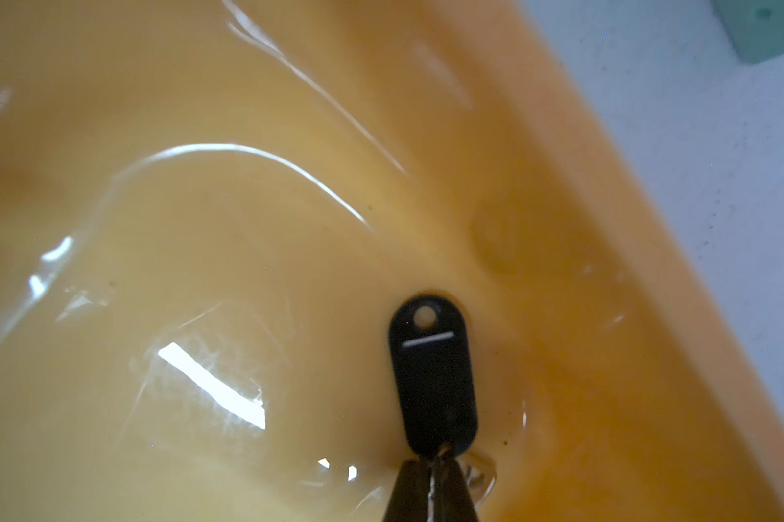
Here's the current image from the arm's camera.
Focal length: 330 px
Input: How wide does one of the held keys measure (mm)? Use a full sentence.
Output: One of the held keys has a width of 23 millimetres.
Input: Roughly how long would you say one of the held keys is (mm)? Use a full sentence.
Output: The estimated length of one of the held keys is 45 millimetres.
